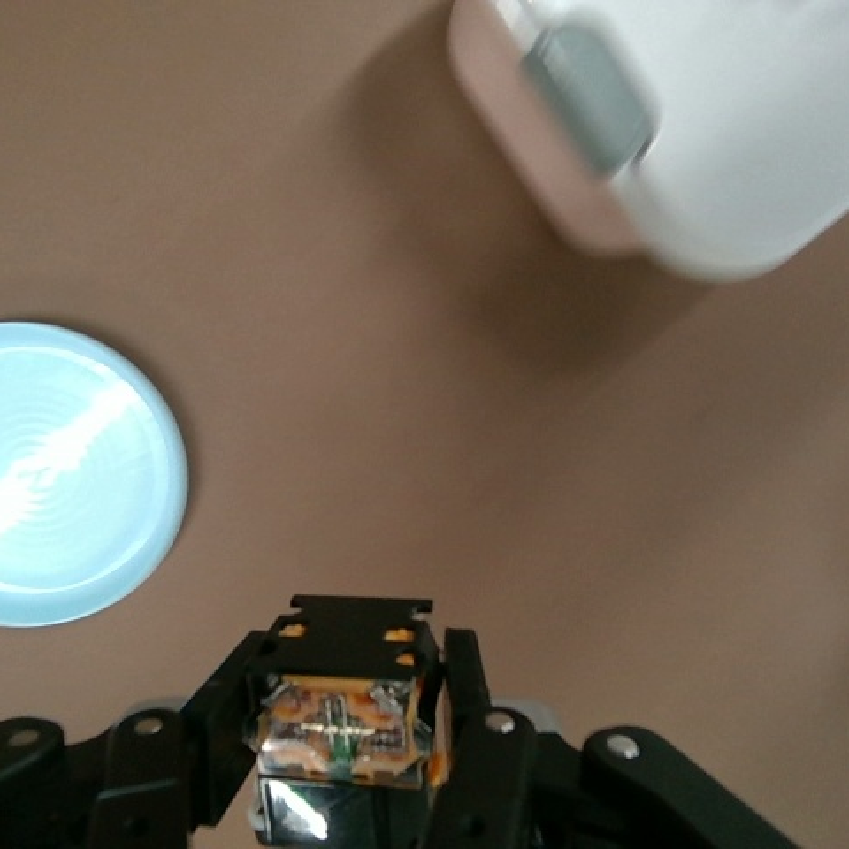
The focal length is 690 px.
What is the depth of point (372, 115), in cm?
43.0
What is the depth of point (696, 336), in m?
0.490
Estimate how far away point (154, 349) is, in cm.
42.6
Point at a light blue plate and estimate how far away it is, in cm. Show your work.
Position in the image: (16, 469)
Endpoints: (17, 324), (17, 625)
Apparent size = 625 - 324 = 301 px
Physical size: about 18.4 cm
Depth = focal length * physical size / apparent size = 690 * 18.4 / 301 = 42.2 cm
